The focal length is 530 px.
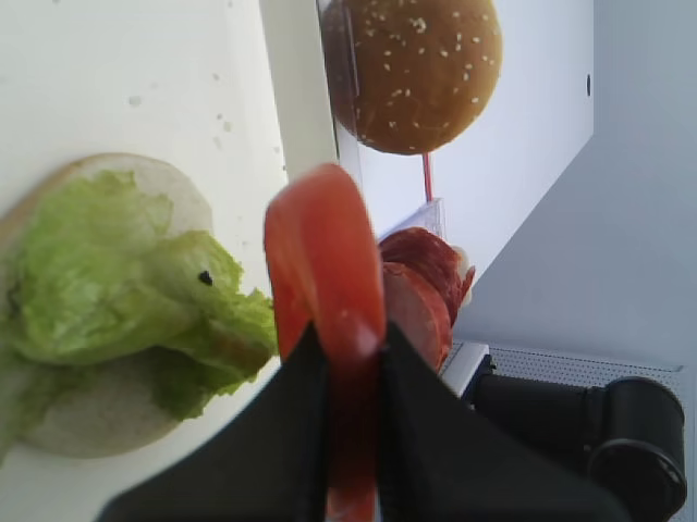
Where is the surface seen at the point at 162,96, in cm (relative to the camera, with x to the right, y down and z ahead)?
(-6.5, -4.8, 18.6)

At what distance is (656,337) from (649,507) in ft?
4.639

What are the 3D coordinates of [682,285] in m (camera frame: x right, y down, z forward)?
(0.925, 0.139, 1.497)

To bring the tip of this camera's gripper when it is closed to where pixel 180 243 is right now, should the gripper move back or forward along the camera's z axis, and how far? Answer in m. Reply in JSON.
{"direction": "forward", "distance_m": 0.051}

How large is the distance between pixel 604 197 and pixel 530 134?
88.5 centimetres

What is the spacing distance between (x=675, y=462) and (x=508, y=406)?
0.116 metres

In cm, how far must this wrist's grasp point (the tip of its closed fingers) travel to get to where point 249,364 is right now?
5.2

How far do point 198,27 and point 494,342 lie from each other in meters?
1.822

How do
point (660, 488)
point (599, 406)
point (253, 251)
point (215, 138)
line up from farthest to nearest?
point (599, 406) > point (660, 488) > point (253, 251) > point (215, 138)

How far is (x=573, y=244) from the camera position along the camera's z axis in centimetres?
161.0

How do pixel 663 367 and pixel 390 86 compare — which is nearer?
pixel 390 86

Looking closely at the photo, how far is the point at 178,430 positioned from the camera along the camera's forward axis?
194 millimetres

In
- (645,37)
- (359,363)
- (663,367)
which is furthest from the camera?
(663,367)

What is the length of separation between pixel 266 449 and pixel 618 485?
1.262 feet

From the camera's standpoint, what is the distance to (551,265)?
1.670 metres

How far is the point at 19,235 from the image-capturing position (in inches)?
4.98

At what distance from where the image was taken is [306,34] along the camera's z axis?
231mm

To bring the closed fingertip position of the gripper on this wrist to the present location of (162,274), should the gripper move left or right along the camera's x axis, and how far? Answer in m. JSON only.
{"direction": "left", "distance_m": 0.054}

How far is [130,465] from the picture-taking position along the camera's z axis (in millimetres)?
176

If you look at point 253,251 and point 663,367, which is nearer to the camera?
point 253,251

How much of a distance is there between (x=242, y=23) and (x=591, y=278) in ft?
5.293

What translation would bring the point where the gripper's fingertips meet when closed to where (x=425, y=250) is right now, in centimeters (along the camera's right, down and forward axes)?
(4.1, -2.0, 17.3)

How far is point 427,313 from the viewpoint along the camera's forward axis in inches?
10.14

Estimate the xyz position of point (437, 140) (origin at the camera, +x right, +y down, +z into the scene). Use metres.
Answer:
(0.042, -0.045, 0.255)

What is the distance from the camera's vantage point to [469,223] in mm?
520

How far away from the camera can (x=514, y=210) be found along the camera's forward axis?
0.692m

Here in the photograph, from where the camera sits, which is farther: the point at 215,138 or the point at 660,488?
the point at 660,488
